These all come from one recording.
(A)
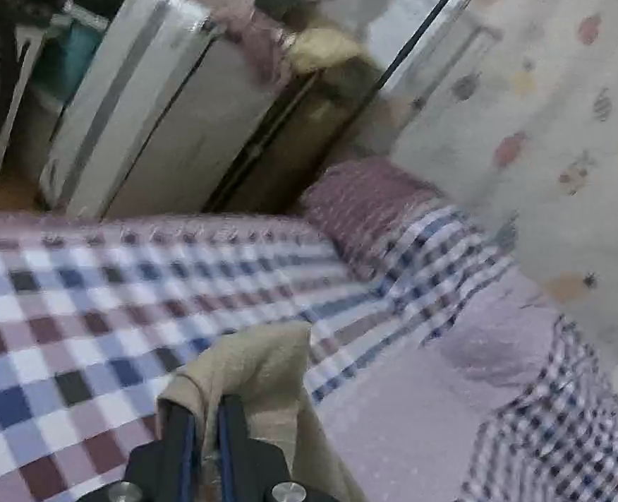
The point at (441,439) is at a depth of 633 mm.
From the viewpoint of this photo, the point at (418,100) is 1443 mm away.
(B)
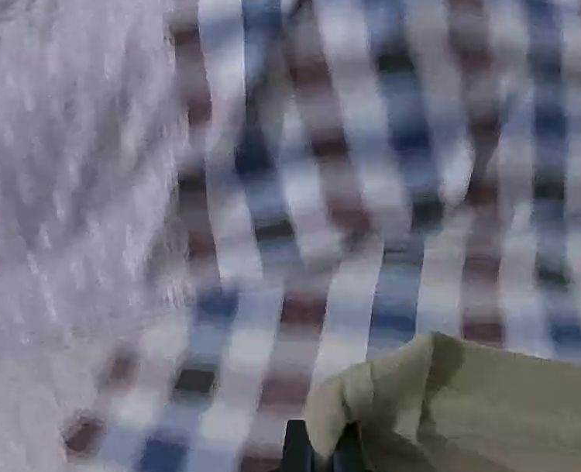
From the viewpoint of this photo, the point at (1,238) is 329 mm away.
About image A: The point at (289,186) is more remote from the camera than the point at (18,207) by 360 mm.
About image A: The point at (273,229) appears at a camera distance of 748 mm.
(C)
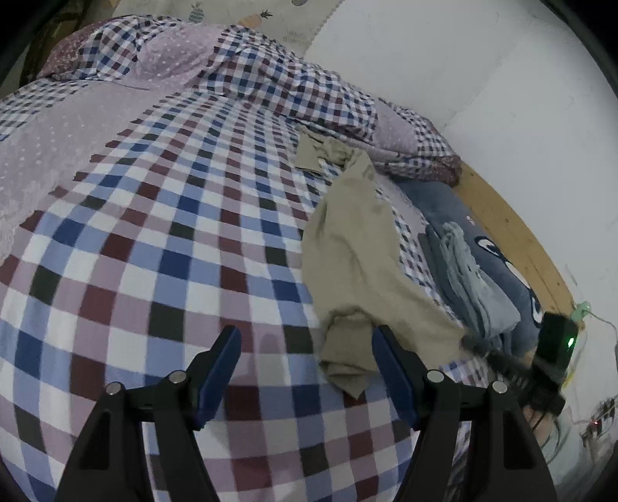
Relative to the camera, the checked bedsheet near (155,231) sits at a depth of 176 mm.
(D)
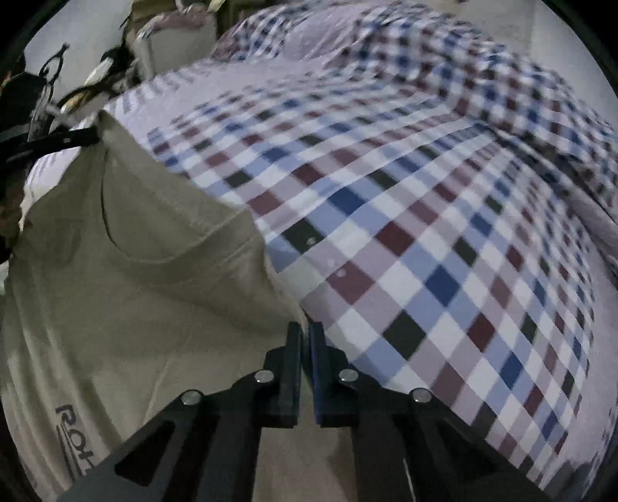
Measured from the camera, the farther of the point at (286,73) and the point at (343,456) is the point at (286,73).
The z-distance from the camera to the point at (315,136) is 254 mm.
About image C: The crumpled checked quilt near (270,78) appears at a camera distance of 558 mm.
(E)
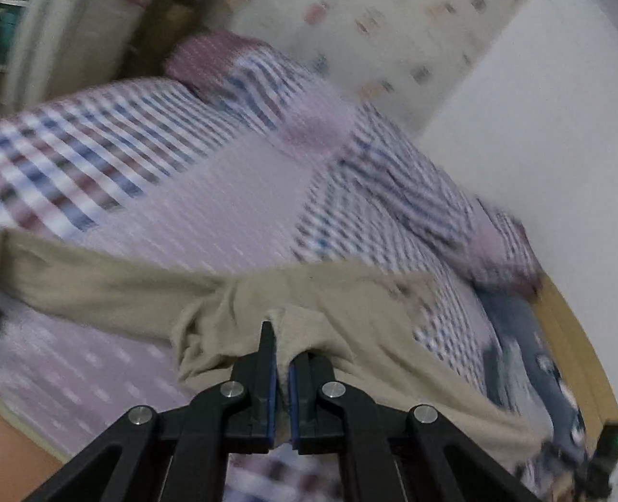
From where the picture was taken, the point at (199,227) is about 377 mm away.
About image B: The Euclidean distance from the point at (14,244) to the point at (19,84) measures 123 mm.
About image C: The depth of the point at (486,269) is 686 mm.
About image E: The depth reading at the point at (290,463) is 261 mm.
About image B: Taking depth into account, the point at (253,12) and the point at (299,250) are 148 mm apart.
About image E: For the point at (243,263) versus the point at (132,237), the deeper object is the point at (243,263).
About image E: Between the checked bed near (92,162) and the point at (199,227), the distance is 187 mm.
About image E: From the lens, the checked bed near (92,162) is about 315 mm away.
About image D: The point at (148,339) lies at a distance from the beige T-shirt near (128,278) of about 55 mm.
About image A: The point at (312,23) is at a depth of 1210 mm.
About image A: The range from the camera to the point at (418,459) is 543 mm.
